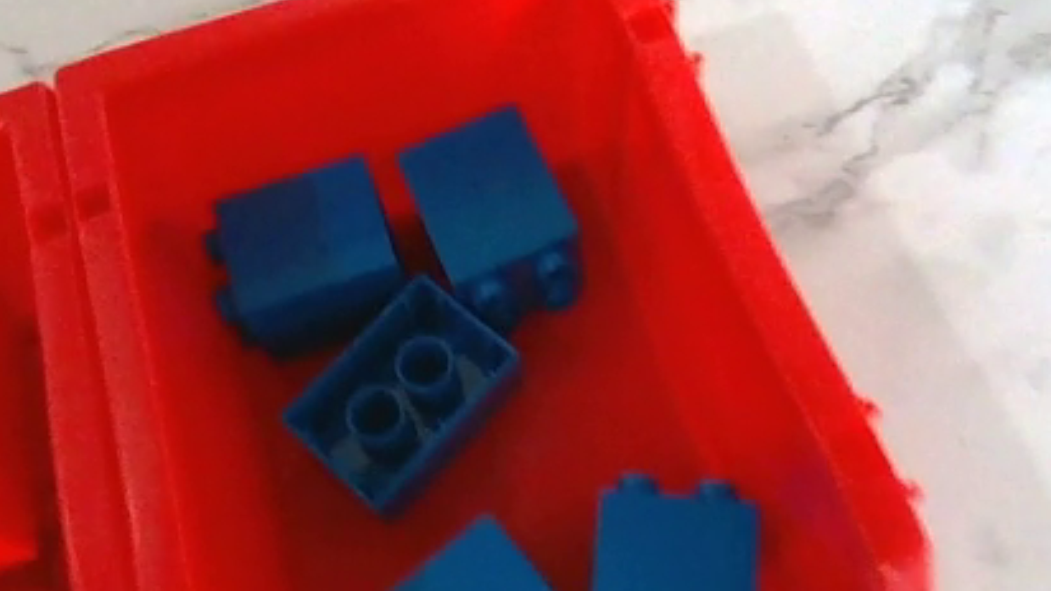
The camera is separated from the small blue plastic brick at 410,388 by two hundred twenty-five millimetres.
Measured across, the small blue plastic brick at 410,388 comes to thirty-three millimetres.
At full length, the small blue plastic brick at 410,388 measures close to forty-seven millimetres.
